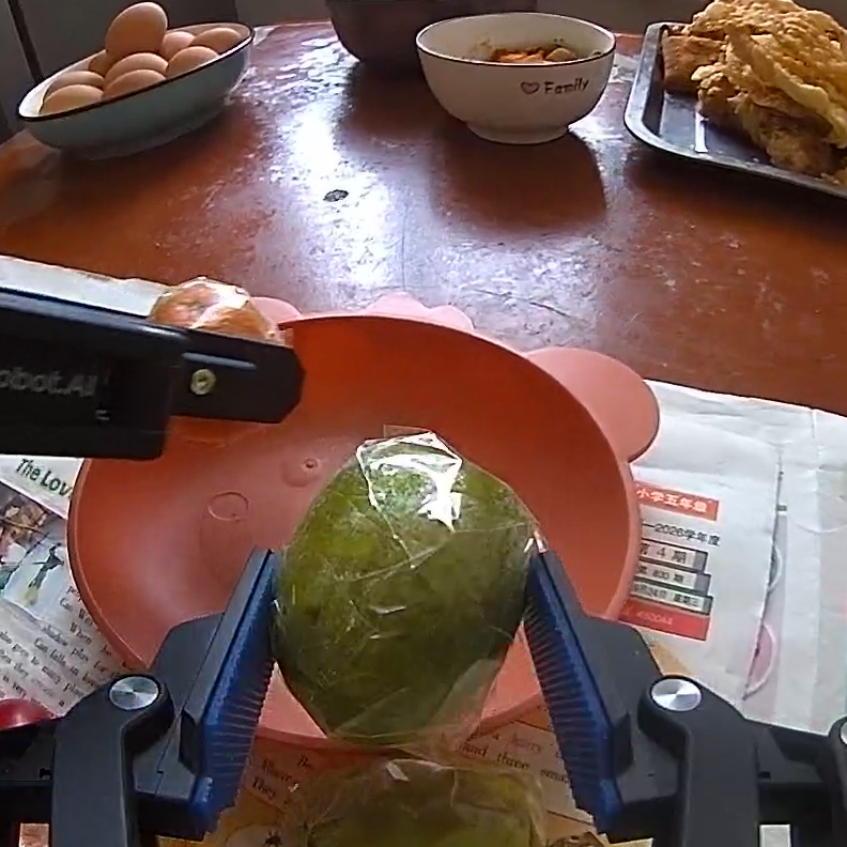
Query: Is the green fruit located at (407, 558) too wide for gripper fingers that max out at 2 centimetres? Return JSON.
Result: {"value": true}
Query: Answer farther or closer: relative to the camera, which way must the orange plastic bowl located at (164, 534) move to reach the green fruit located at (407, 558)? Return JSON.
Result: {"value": "closer"}
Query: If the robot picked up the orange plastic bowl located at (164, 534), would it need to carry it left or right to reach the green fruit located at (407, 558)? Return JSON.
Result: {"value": "right"}
